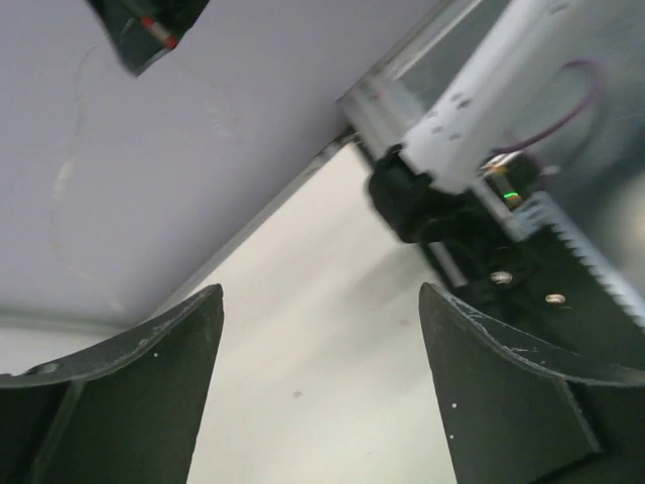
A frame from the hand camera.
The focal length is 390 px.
Input: Give the depth of the point at column 68, row 455 relative to the camera. In mm, please.
Output: approx. 62 mm
Input: ok so the point at column 375, row 173 and the point at column 216, row 41, which one is further away from the camera in this shot
Output: the point at column 216, row 41
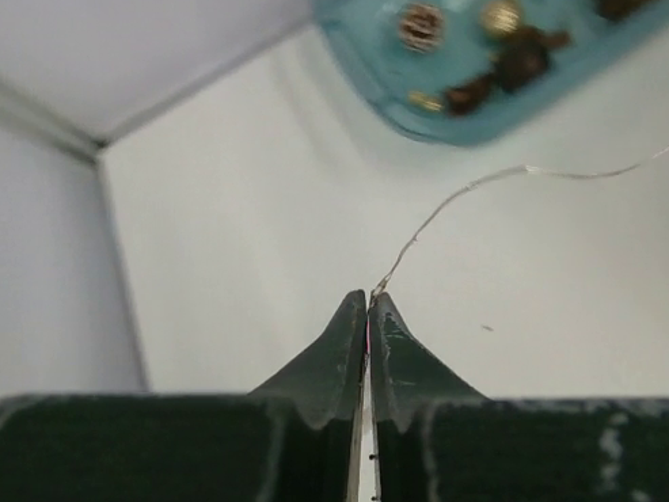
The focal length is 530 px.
Input: Give the depth of the point at column 64, row 281 relative to the camera. In mm, please.
Output: approx. 535 mm
Input: ok so the point at column 159, row 447 and the point at column 413, row 379, which one is further away from the camera in this shot
Output: the point at column 413, row 379
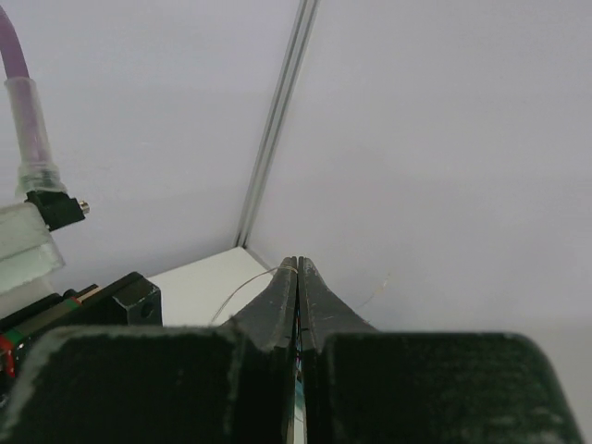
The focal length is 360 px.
Input: Give the depth of the point at column 43, row 43 relative to the camera. In mm, please.
Output: approx. 509 mm
Input: ok so the point at column 248, row 264 and the point at column 420, row 99, which one is further away from the camera in this shot
Output: the point at column 248, row 264
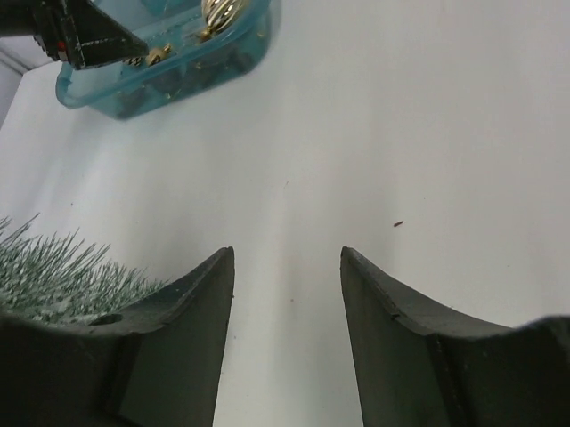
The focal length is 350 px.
Input: Give the depth of the point at column 545, row 139 relative to the camera. In mm, please.
Output: approx. 319 mm
Input: ok so the point at column 318, row 385 and the point at column 336, row 19, which one is further away from the camera in this shot
Output: the point at column 336, row 19
